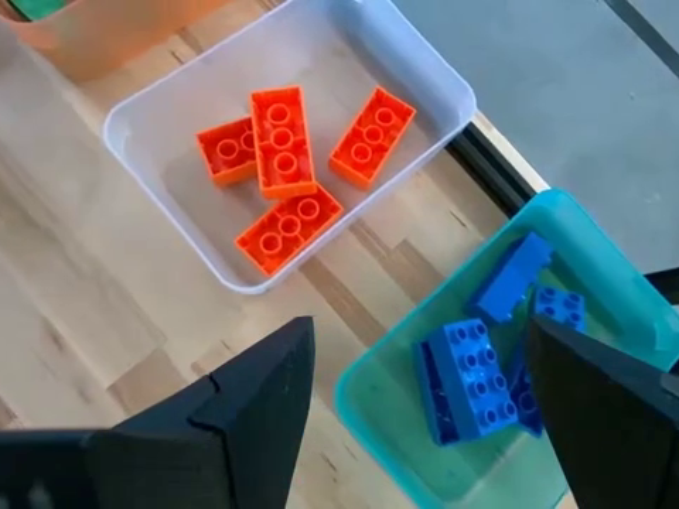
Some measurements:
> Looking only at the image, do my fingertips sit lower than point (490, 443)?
No.
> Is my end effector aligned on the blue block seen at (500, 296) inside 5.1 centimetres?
No.
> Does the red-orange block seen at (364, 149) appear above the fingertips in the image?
Yes.
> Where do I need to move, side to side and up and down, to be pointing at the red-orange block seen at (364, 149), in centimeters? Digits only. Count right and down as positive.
-2, -1
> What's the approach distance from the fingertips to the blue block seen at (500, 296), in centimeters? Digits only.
17
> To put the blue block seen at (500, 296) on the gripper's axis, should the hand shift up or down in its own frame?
down
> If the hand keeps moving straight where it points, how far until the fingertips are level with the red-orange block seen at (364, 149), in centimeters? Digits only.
22
